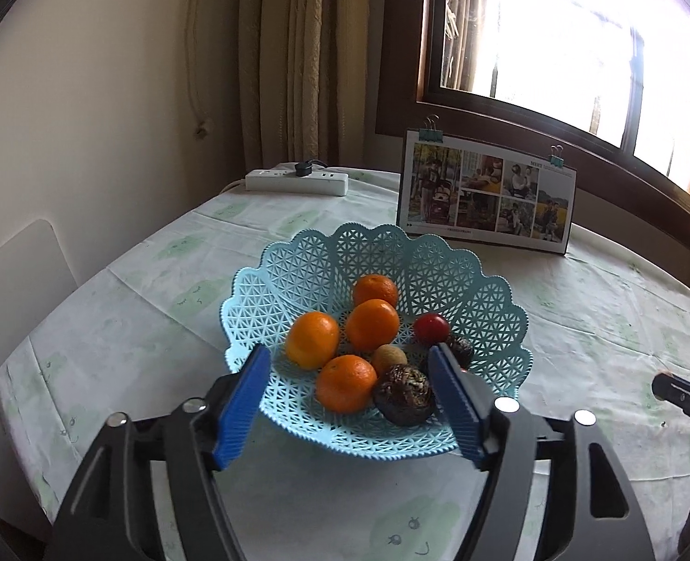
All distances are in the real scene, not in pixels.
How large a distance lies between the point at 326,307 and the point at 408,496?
0.559ft

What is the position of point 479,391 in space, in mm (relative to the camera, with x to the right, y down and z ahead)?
(42, 35, 79)

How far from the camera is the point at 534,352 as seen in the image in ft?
0.723

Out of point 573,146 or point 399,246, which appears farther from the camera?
point 573,146

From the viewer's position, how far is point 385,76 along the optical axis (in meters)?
0.666

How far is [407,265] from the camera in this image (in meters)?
0.272

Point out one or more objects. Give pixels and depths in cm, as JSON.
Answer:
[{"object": "small red tomato", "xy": [432, 328], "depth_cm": 21.4}, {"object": "photo board", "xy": [487, 198], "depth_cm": 35.4}, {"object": "tan fruit", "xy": [388, 357], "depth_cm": 18.6}, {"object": "white power strip", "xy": [296, 182], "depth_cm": 47.3}, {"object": "light blue lattice basket", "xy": [490, 286], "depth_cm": 21.9}]

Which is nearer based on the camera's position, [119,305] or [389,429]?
[389,429]

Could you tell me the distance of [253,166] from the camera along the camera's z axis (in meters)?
0.790

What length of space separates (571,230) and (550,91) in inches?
24.28

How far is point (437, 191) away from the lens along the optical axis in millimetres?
357

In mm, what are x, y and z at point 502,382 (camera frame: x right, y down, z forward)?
(98, 64, 153)

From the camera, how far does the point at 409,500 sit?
5.17 inches

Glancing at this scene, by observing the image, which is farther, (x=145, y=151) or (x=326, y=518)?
(x=145, y=151)

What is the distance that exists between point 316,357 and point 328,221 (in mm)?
246

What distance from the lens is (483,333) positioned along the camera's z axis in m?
0.208

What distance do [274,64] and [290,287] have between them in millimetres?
703

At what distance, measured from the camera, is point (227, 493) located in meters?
0.127
